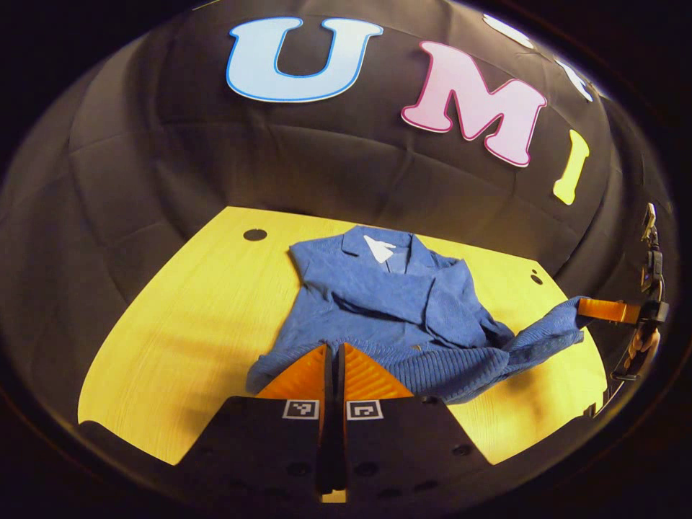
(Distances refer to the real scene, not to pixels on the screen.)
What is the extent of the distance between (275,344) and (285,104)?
50.7cm

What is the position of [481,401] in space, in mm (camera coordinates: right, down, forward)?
(192, 220, 218)

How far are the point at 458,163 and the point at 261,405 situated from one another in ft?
1.97

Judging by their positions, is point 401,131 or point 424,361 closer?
point 424,361

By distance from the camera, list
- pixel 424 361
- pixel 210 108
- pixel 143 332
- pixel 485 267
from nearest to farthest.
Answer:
1. pixel 424 361
2. pixel 143 332
3. pixel 210 108
4. pixel 485 267

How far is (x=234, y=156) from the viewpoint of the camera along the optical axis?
0.46 m

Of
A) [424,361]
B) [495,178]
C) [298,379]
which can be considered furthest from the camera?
[495,178]

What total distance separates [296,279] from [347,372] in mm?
307

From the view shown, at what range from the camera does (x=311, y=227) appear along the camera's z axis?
0.57 m

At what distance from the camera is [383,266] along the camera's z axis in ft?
1.57

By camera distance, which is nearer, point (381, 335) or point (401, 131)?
point (381, 335)

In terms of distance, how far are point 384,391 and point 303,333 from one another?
0.692 feet

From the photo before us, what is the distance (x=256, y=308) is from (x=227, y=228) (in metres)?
0.29

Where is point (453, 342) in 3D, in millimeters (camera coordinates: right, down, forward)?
(157, 136, 290)

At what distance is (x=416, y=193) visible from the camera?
546 millimetres

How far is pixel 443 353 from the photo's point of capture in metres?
0.16

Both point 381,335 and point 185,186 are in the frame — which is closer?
point 381,335

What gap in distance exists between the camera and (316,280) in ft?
1.14

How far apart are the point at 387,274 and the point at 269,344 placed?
25.9 cm

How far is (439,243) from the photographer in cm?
62.3

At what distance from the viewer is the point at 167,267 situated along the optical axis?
0.35 meters

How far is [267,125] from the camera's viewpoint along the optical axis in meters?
0.41

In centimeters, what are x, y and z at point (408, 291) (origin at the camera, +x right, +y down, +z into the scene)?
(10.9, 6.3, 38.8)
